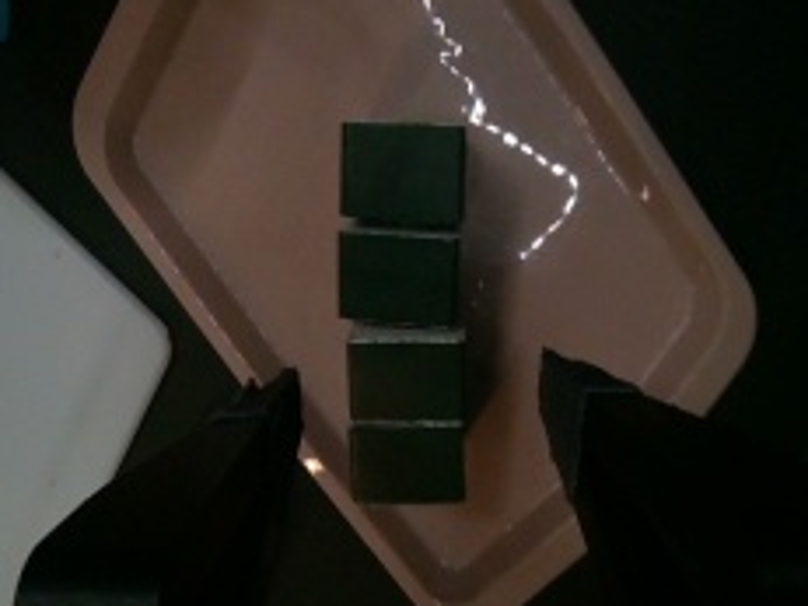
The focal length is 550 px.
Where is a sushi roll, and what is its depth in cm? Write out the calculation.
Location: (400, 313)
Edges: (341, 278), (456, 278)
Apparent span = 456 - 341 = 115 px
Physical span ≈ 3.4 cm
Distance = focal length × physical span / apparent span = 550 × 3.4 / 115 = 16.3 cm
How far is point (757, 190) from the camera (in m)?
0.19
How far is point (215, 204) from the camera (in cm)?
20.1
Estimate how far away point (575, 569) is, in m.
0.21
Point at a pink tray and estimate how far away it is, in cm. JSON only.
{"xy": [260, 89], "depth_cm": 19.3}
